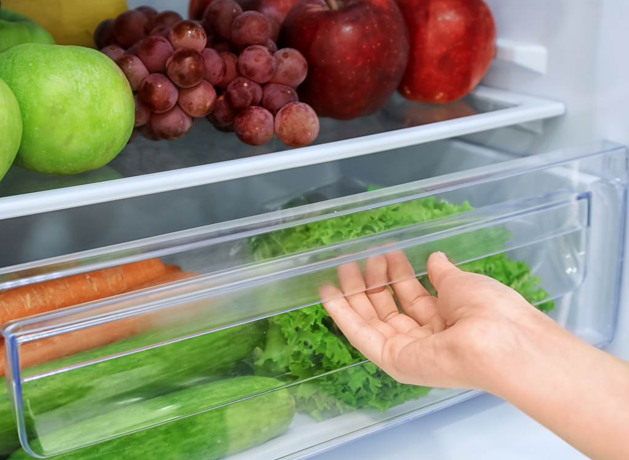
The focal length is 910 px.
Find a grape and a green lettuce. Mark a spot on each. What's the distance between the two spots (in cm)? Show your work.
Grape: at (296, 124), depth ≈ 53.4 cm
Green lettuce: at (327, 343), depth ≈ 52.0 cm
Gap in the image plane ≈ 12.9 cm
Depth gap = 53.4 − 52.0 = 1.4 cm
Distance = √(gap in the image plane² + depth gap²) = √(12.9² + 1.4²) = 13.0 cm
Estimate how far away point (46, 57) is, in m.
0.470
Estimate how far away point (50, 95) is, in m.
0.465
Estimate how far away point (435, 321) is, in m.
0.509
